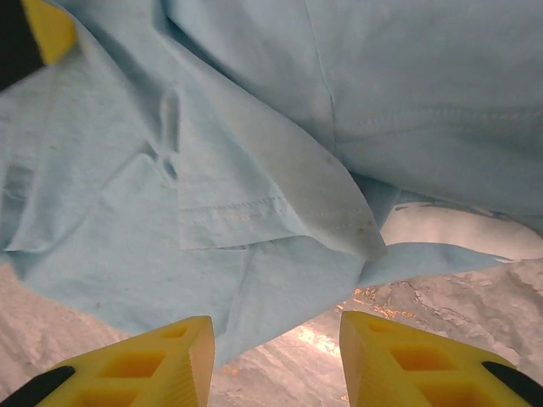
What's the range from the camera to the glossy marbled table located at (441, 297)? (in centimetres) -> 15.6 centimetres
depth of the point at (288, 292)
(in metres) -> 0.181 metres
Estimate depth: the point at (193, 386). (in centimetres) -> 7.5 centimetres
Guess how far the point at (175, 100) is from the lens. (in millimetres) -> 201 millimetres
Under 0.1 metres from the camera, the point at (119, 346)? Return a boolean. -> true
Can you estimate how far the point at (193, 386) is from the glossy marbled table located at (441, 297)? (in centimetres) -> 12.8 centimetres
